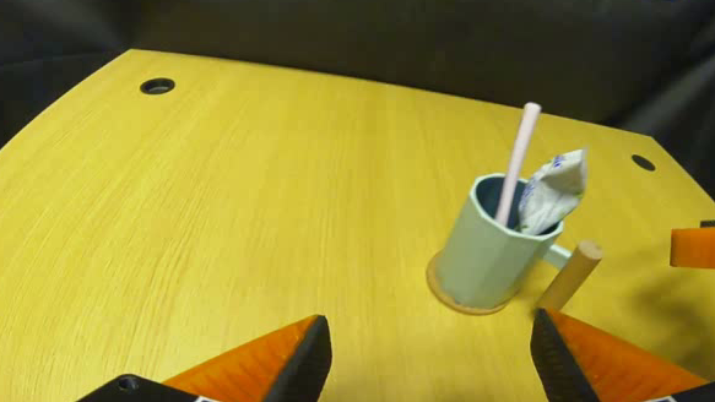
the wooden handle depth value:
10 inches
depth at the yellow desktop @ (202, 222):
14 inches
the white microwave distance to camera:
Not visible
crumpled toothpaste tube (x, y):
(554, 191)
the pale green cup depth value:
11 inches
